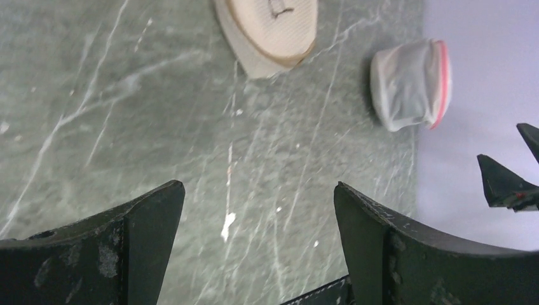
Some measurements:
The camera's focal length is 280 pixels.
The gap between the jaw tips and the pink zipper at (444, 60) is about 0.43 m.
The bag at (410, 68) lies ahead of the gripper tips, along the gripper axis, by 0.31 m.
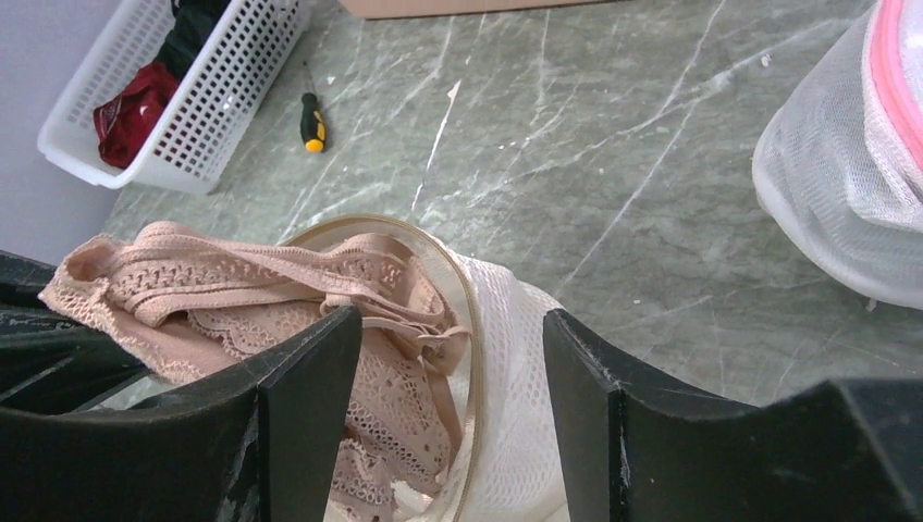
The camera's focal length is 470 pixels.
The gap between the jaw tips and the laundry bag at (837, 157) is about 0.18 m.
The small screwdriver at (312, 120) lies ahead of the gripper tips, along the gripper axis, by 0.36 m.
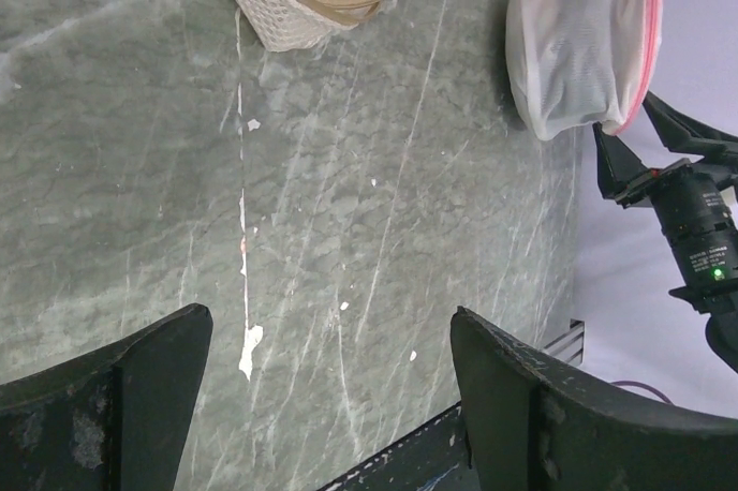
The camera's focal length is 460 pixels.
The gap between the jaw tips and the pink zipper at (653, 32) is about 0.39 m.
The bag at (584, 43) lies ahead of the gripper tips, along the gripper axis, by 0.31 m.
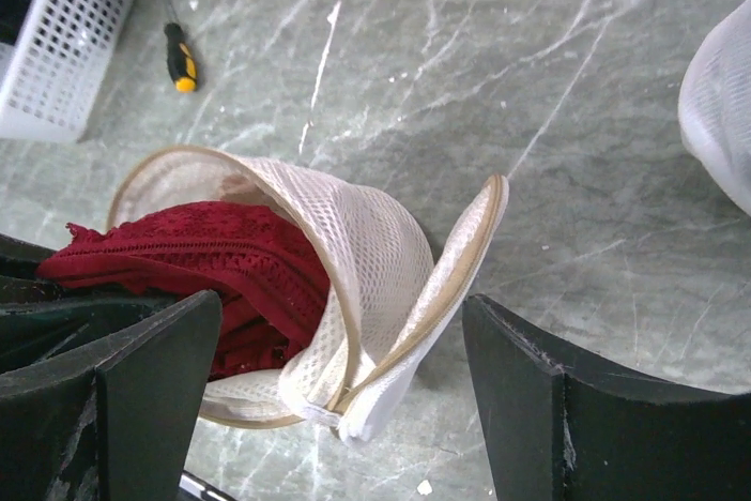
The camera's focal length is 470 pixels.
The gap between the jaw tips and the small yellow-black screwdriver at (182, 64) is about 0.39 m.
